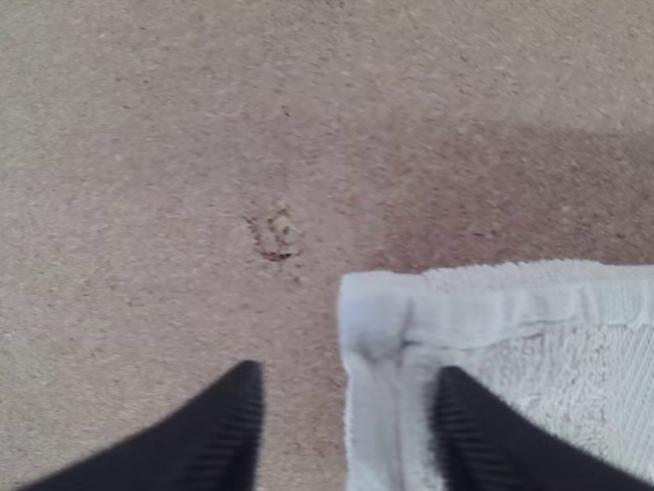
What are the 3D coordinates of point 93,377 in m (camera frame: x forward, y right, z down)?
(0.145, -0.076, 0.036)

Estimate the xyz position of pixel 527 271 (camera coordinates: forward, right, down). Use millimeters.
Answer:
(135, 44, 4)

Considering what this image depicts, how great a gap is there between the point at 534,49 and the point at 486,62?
15 millimetres

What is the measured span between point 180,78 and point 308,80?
3.6cm

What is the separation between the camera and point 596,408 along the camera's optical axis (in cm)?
13.1

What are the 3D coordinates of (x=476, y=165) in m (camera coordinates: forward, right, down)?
(0.140, 0.032, -0.023)

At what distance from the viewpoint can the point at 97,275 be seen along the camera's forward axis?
5.68 inches

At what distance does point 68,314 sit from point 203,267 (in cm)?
4.7

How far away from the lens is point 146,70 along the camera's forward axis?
0.465ft

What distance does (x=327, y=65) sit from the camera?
0.459 feet

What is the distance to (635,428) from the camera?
132 millimetres

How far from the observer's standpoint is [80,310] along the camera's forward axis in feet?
0.475

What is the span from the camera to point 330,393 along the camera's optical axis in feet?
0.470

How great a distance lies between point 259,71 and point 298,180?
0.032 metres

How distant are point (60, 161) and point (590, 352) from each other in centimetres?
15.6

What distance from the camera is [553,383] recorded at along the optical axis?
13.1 centimetres

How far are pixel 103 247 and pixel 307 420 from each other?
2.90 inches

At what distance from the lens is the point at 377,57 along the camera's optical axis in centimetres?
13.9
